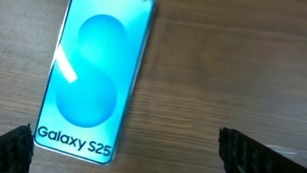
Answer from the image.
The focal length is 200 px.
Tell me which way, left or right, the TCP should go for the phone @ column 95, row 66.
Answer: For the phone @ column 95, row 66, it's left.
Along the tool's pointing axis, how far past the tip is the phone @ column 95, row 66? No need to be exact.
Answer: About 3 in, forward only.
